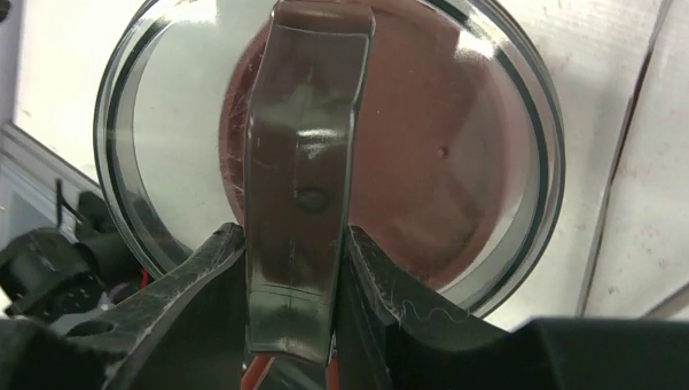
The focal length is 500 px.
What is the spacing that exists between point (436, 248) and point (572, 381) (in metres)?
0.126

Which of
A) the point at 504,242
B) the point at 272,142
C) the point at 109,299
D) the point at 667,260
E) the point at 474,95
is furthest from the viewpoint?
the point at 109,299

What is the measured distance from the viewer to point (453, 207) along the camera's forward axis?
150 millimetres

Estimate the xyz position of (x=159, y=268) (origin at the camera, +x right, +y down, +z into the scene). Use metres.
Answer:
(-0.066, 0.026, 0.173)

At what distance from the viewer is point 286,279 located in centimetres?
12.0

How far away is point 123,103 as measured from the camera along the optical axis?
145mm

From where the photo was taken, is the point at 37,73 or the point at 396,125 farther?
the point at 37,73

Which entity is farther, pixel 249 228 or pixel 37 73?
pixel 37 73

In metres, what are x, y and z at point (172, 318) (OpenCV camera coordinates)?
(-0.026, 0.018, 0.073)

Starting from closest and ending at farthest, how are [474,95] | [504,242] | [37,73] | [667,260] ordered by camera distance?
[474,95] → [504,242] → [667,260] → [37,73]

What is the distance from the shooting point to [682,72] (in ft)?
1.007

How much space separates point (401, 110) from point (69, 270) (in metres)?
0.437

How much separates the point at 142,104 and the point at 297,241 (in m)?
0.069

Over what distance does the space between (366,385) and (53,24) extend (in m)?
0.655

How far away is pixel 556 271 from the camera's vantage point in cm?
36.6

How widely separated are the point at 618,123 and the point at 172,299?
324mm

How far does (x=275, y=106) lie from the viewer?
0.108m

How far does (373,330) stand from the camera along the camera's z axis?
6.9 cm

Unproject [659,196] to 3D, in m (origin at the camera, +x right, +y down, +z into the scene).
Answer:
(0.196, 0.001, 0.327)

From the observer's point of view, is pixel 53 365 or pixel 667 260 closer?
pixel 53 365

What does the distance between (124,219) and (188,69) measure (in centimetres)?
6.0

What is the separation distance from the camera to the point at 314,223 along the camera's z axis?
116 millimetres

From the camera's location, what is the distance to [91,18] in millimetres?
532
